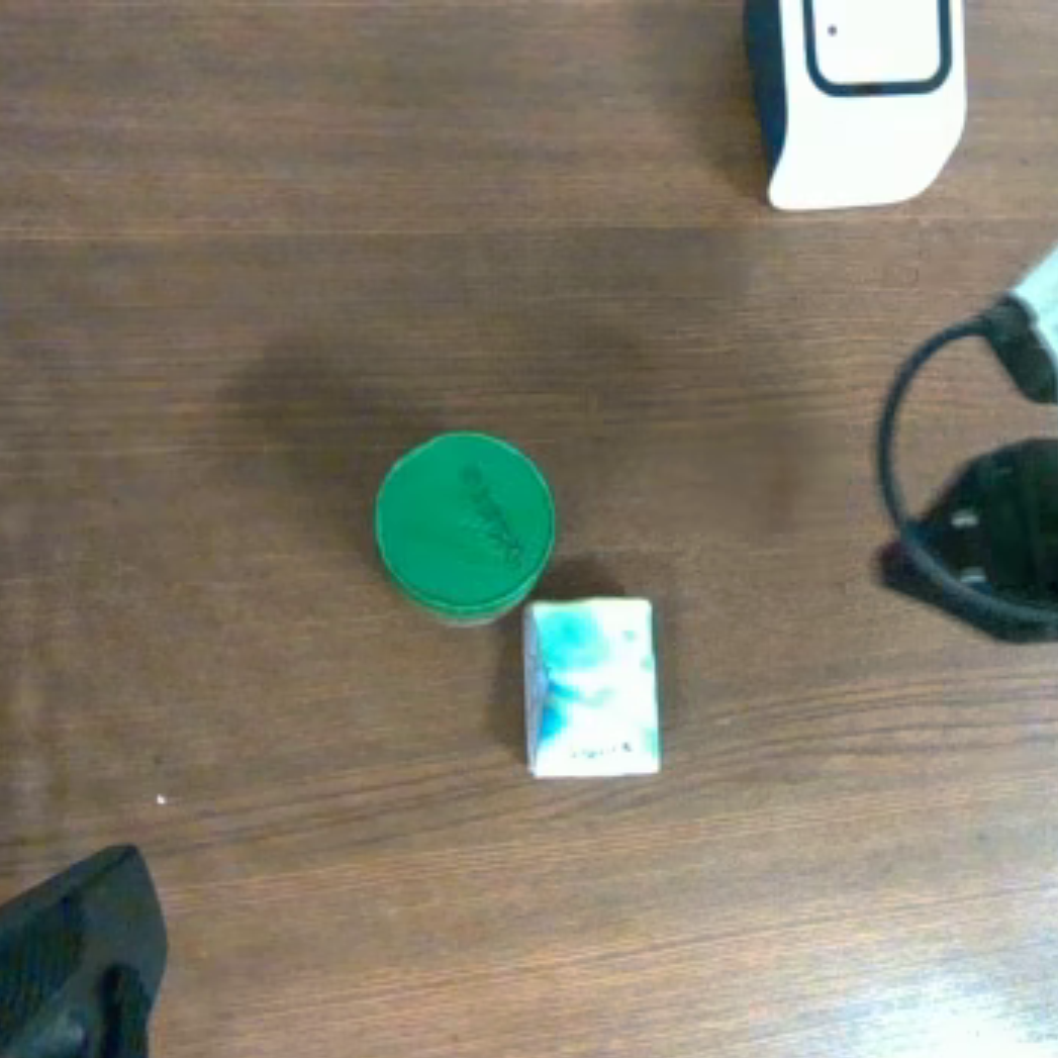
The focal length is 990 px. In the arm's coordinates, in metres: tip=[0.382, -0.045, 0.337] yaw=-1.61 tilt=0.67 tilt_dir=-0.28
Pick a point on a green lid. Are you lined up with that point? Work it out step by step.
Green lid: at (465, 516)
Spot straight below the gripper: (500, 772)
Error right in the picture ≈ -0.020 m
Error up in the picture ≈ 0.095 m
Picture right, in the arm's axes = (cos(yaw), sin(yaw)) = (cos(-1.61), sin(-1.61)) = (-0.039, -0.999)
Picture up, in the arm's axes = (-sin(yaw), cos(yaw)) = (0.999, -0.039)
Move = error right · picture right + error up · picture up = -0.020 · (-0.039, -0.999) + 0.095 · (0.999, -0.039) = (0.096, 0.016) m
New position = tip + move = (0.382, -0.045) + (0.096, 0.016) = (0.478, -0.029) m
Length of the move = √(0.096² + 0.016²) = 0.097 m
Lined up (within 0.02 m)? 0.097 ≥ 0.02, so no
